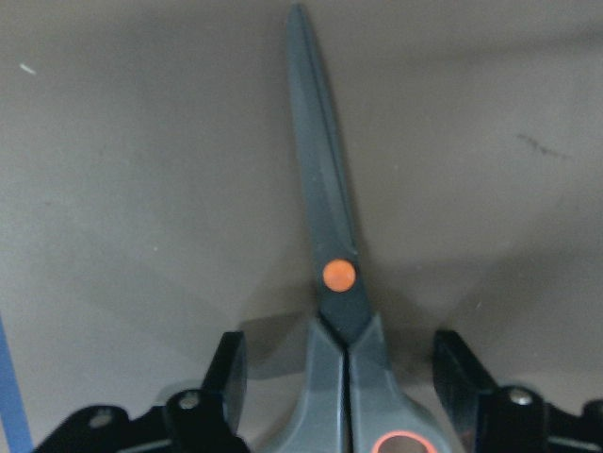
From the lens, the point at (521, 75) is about 5.2 in away.
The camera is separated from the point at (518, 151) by 5.4 in.
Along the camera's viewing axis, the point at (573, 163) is 5.3 in out.
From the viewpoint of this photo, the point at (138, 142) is 5.6 in away.
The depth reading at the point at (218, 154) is 5.6 in.
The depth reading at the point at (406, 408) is 5.6 in.
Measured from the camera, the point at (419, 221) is 5.6 in away.
